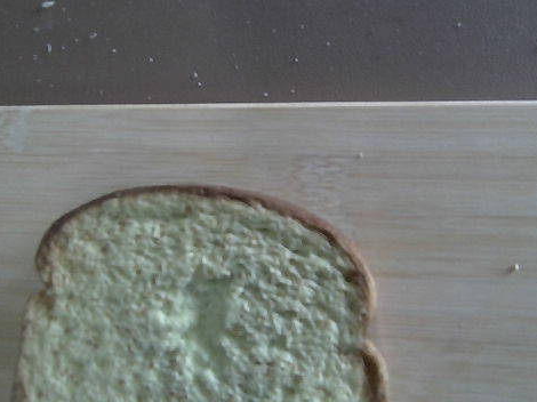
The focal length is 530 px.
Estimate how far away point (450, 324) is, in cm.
16.0
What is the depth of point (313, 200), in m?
0.168
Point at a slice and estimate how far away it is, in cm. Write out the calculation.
Location: (199, 313)
Edge pixels: (25, 316), (369, 316)
Size in pixels = 369 - 25 = 344 px
Physical size ≈ 10.3 cm
Distance from the camera = focal length * physical size / size in pixels = 530 * 10.3 / 344 = 15.9 cm
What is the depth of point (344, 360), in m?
0.150
